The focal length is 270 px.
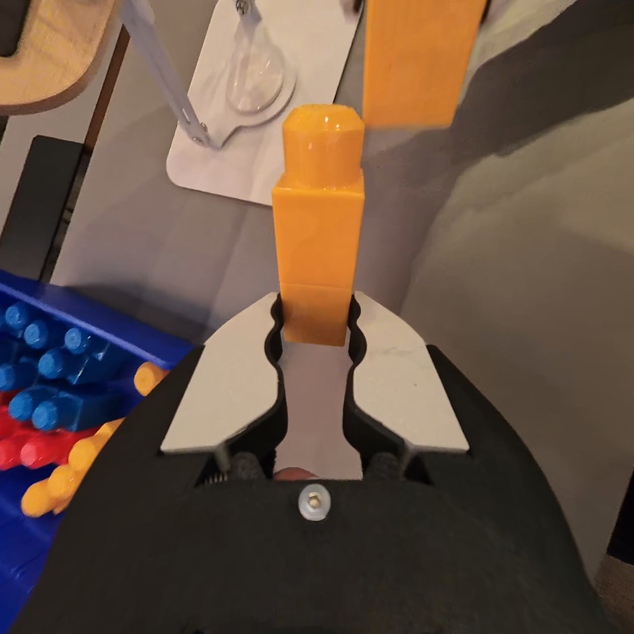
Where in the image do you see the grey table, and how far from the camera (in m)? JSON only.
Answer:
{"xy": [154, 240], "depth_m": 0.294}

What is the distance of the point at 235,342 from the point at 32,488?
0.958 feet

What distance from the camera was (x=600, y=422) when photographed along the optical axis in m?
0.18

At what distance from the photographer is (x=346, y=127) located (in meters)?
0.08

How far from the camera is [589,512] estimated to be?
0.598 ft

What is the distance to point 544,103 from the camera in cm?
20.9

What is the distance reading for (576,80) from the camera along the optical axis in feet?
0.67

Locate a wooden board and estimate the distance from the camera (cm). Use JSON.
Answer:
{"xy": [51, 68], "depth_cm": 11.0}

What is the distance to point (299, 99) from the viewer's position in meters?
0.26

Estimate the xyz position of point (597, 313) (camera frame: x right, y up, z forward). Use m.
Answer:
(0.200, 0.002, 0.190)

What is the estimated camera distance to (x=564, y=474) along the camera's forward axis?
0.19 meters

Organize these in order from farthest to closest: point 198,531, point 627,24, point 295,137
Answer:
point 627,24 > point 295,137 > point 198,531

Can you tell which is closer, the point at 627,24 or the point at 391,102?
the point at 391,102

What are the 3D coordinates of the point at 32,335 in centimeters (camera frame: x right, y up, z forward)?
(-25.9, -1.7, 24.2)

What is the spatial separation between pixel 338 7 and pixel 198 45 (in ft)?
0.52

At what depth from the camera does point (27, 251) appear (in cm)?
34.2

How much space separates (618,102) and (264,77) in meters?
0.29

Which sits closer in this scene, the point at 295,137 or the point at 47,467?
the point at 295,137

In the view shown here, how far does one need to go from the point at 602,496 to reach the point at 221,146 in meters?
0.43
